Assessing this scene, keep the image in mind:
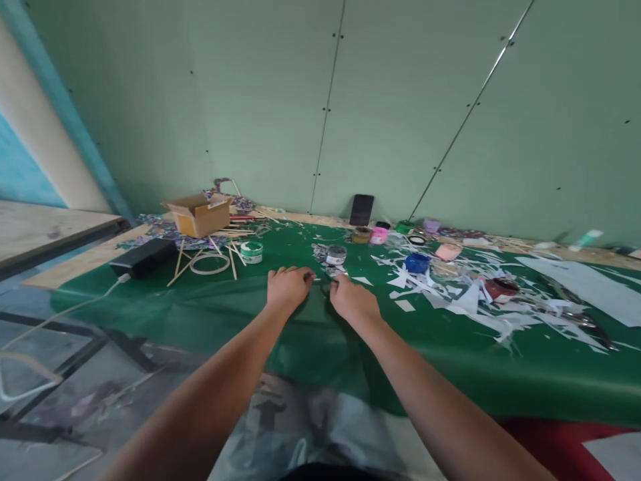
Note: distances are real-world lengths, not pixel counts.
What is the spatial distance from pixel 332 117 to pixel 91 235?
2.902 feet

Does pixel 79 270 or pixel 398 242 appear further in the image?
pixel 398 242

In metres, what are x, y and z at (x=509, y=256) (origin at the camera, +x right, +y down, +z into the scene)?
(0.626, 0.073, 0.781)

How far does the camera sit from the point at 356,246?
0.689 metres

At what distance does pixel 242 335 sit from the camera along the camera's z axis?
0.912 ft

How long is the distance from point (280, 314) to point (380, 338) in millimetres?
153

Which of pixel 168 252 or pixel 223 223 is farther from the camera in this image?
pixel 223 223

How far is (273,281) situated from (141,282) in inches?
10.62

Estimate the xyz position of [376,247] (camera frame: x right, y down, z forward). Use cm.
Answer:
(17.3, 3.2, 69.5)

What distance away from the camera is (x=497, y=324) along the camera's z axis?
0.447 metres

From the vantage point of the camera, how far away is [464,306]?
1.577 ft

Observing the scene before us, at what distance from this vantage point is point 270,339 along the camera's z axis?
0.959 feet

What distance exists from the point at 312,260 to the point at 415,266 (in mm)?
267

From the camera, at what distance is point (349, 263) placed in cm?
58.9

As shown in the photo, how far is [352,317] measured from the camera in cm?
34.9

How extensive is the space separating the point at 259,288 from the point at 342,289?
6.99 inches

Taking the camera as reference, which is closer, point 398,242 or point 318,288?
point 318,288

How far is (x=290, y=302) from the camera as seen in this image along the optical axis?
0.366 meters

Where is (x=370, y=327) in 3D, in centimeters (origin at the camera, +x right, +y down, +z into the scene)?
(7.5, 17.6, 33.1)

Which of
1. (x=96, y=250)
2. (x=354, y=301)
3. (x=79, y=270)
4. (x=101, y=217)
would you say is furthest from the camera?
(x=101, y=217)

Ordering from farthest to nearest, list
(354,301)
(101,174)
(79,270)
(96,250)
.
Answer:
(101,174) → (96,250) → (79,270) → (354,301)

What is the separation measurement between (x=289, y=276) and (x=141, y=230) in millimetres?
538

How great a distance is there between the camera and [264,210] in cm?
85.9
